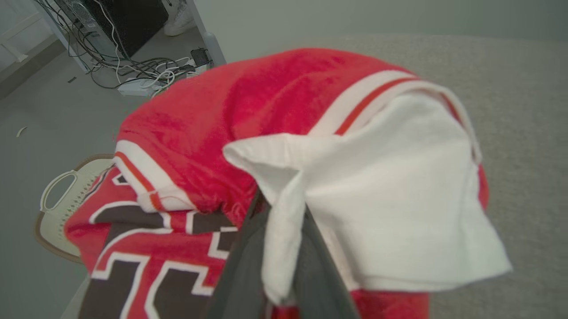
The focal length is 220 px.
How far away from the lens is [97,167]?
552 millimetres

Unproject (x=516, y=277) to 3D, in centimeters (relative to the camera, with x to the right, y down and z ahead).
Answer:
(10.4, 5.5, 9.0)

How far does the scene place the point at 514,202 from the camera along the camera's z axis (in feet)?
0.351

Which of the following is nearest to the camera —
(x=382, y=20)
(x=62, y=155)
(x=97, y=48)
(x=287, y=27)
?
(x=382, y=20)

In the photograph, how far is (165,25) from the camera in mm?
1291

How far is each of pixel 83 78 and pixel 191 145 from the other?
1.653 metres

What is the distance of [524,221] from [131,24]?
5.076 feet

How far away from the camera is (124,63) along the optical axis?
1146 mm

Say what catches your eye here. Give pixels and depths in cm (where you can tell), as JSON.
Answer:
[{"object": "garment", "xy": [288, 102]}, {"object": "pale perforated basket", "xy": [58, 208], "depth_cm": 48.4}, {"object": "desk leg", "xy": [207, 34], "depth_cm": 60.1}]

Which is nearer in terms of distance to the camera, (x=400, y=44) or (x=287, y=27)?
(x=400, y=44)

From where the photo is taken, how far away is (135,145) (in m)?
0.114

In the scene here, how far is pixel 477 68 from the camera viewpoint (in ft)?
0.578

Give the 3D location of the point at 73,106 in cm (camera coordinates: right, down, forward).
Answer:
(-109.3, -24.9, 109.9)

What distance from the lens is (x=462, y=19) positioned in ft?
1.225

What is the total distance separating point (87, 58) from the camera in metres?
1.201

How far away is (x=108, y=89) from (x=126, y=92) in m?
0.210

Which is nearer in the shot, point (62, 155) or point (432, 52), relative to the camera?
point (432, 52)

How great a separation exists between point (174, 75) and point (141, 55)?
0.431m
